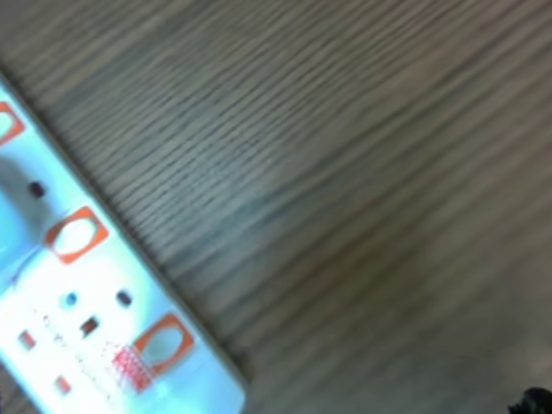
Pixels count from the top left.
[INFO] the spot at (270, 267) depth from viewpoint: 225 millimetres
[INFO] the spot at (138, 137) distance to camera: 227 millimetres
[INFO] proximity winner the spot at (142, 411) vs the spot at (312, 90): The spot at (142, 411)
[INFO] direct distance the spot at (133, 76)–the spot at (312, 90): 78 millimetres
[INFO] the spot at (89, 409) distance from viewpoint: 198 millimetres
[INFO] the spot at (280, 186) → the spot at (138, 137) length: 65 millimetres
